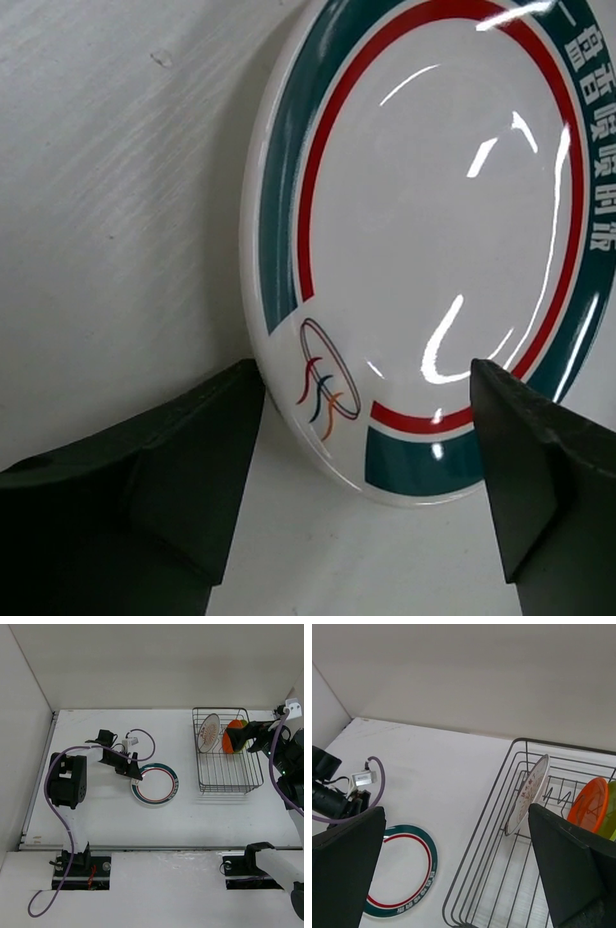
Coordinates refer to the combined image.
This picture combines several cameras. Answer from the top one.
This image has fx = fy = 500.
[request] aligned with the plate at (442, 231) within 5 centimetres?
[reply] yes
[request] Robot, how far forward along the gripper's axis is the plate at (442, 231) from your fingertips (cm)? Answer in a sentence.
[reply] The along-axis distance from the fingertips to the plate at (442, 231) works out to 6.0 centimetres.
